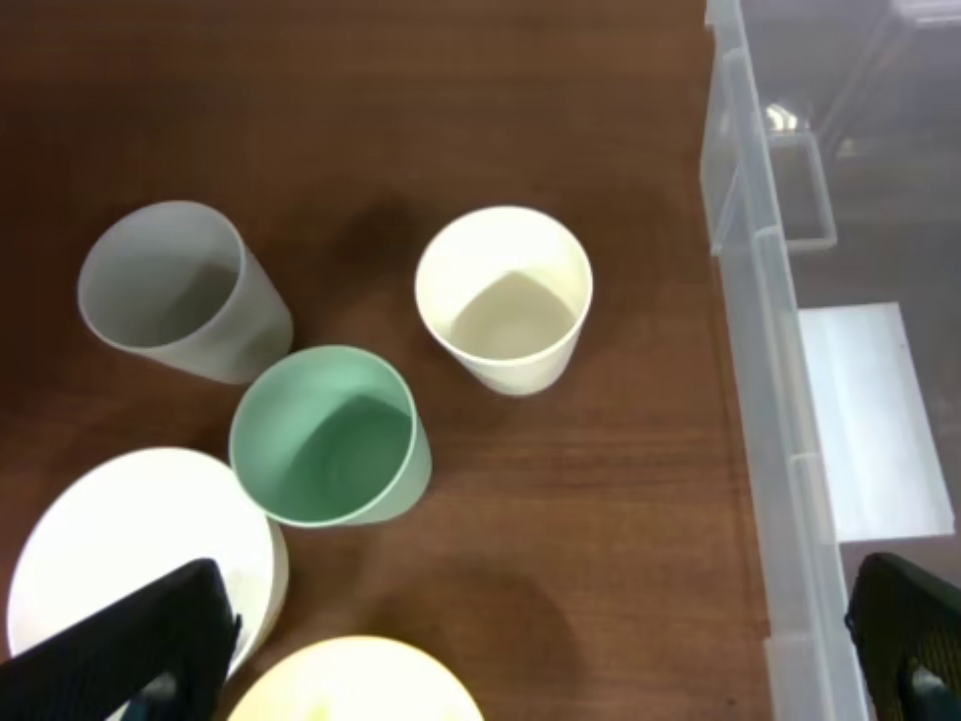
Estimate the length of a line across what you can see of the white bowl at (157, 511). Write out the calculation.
True size ≈ 12.3 cm
Edges: (25, 544), (286, 569)
Apparent size = √((286 - 25)² + (569 - 544)²) = 262 px
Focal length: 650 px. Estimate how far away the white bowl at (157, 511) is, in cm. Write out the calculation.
Distance = focal length × true size / apparent size = 650 × 12.3 / 262 = 30.5 cm
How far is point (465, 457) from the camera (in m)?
0.349
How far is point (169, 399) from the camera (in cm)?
37.0
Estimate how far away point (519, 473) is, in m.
0.344
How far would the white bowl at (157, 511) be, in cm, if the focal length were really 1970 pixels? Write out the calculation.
Distance = focal length × true size / apparent size = 1970 × 12.3 / 262 = 92.5 cm
